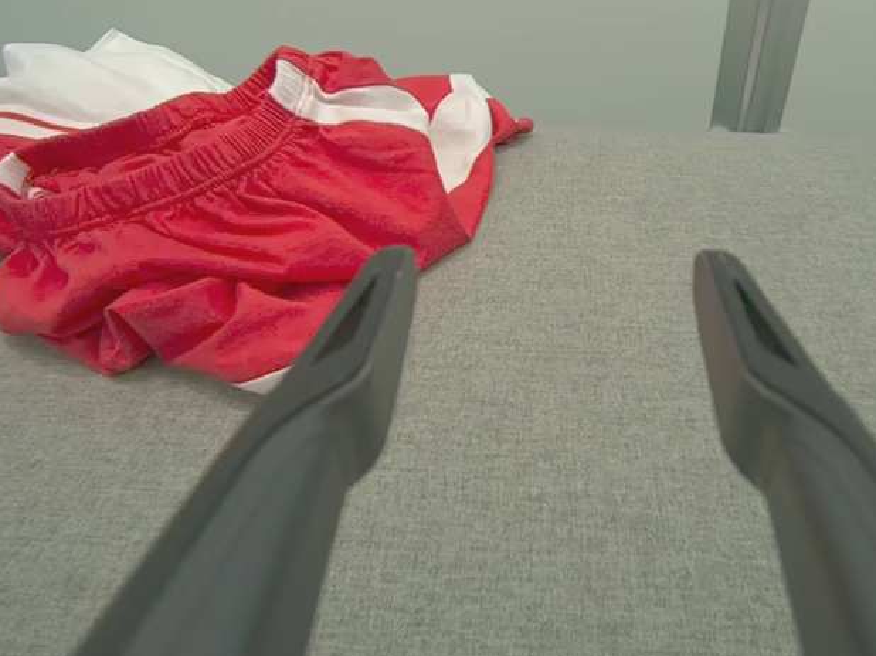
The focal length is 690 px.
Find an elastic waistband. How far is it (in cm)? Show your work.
Position in the image: (245, 112)
Edges: (4, 210), (280, 105)
Size in the image = sqrt((280 - 4)^2 + (210 - 105)^2) = 295 px
Actual size ≈ 12.3 cm
Distance from the camera = focal length * actual size / size in the image = 690 * 12.3 / 295 = 28.8 cm
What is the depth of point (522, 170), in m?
0.396
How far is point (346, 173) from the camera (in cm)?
30.5
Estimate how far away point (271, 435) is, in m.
0.072
